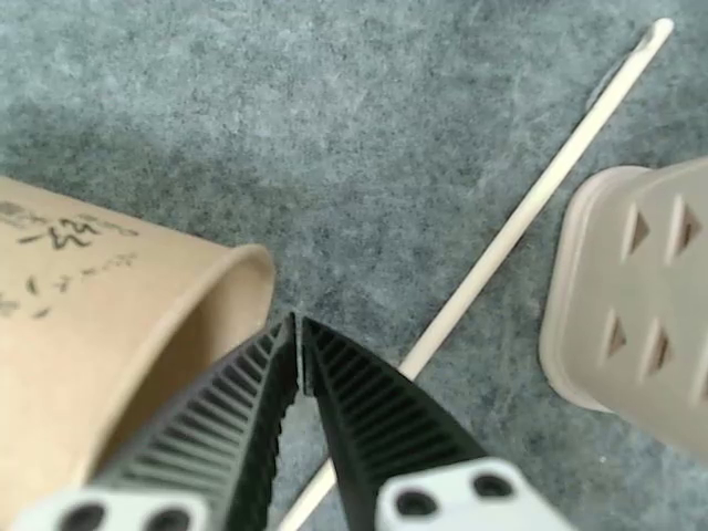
Question: What's the spatial distance between the surface at (502, 198) and the surface at (418, 219)? I need it in m.
Answer: ~0.027 m

Question: How far is the surface at (418, 219) from me, looking through this camera? I need it in m.
Answer: ~0.151 m

Question: Distance from the surface at (704, 403) to the surface at (175, 49)? I need it in m.
Answer: ~0.157 m

Question: Which is farther from the spot the photo was taken from, the surface at (704, 402) or the surface at (502, 198)?
Answer: the surface at (502, 198)

Question: Tell me how far into the scene the surface at (51, 160) sits, measured from the camera. I need it in m.
Answer: ~0.145 m

Question: How far back from the lens is the surface at (175, 49)? I need it in m.
Answer: ~0.144 m

Question: How far would I have to move to get from the surface at (704, 402) to the surface at (51, 160) in a straight line? I need it in m.
Answer: ~0.173 m

